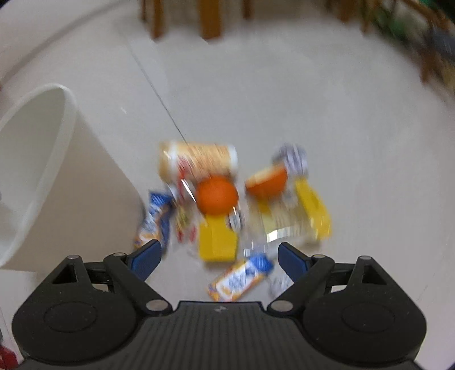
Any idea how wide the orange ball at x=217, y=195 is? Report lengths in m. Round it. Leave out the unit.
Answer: 0.08
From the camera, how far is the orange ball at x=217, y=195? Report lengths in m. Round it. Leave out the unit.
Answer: 0.37
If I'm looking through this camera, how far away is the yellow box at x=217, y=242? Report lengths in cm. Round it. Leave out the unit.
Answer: 33
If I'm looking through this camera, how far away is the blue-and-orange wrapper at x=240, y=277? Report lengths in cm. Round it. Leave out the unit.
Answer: 31
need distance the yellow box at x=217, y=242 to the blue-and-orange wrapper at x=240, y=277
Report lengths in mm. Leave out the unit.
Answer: 68
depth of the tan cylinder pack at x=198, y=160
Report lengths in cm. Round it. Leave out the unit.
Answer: 37
